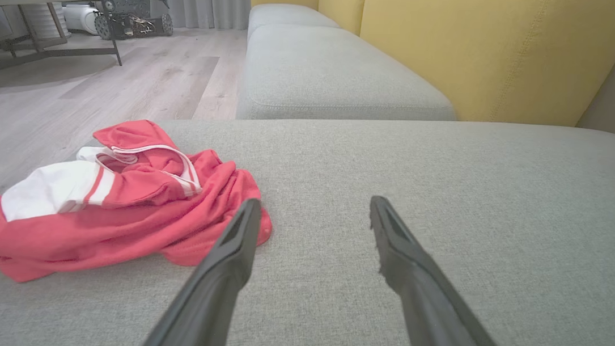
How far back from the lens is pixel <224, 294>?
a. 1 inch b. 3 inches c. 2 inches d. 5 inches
b
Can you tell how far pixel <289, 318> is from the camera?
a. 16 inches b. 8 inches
b
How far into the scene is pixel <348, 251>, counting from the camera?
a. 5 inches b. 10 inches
b
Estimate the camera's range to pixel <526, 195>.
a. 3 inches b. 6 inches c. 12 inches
c
